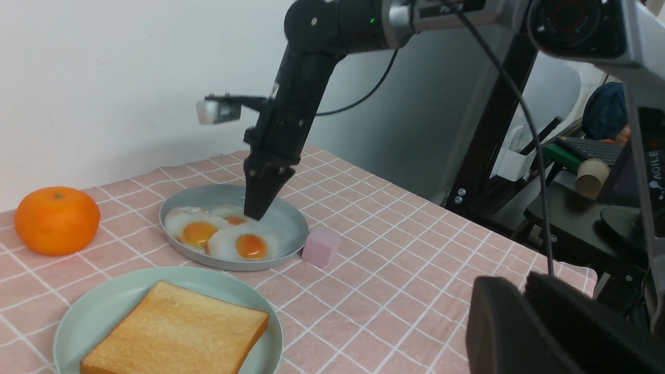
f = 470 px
What's the camera depth reading for the surface at [83, 76]? Its depth is about 555 mm.
Which is closer to where the photo was taken from, the surface at [448, 25] or the surface at [117, 62]? The surface at [448, 25] is nearer the lens.
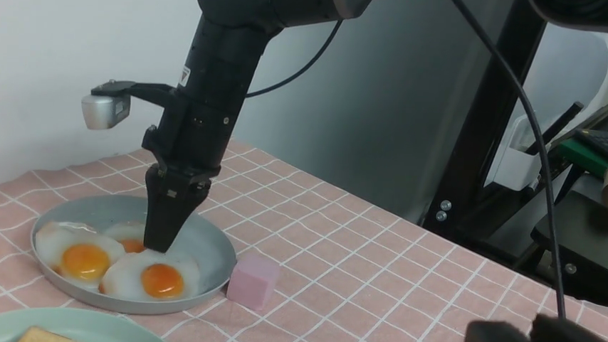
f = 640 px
What's the camera depth reading for the surface at [207, 41]? Its depth is about 514 mm.
Which is closer to where the photo was taken from, the surface at [194, 129] or the surface at [133, 120]? The surface at [194, 129] is nearer the lens.
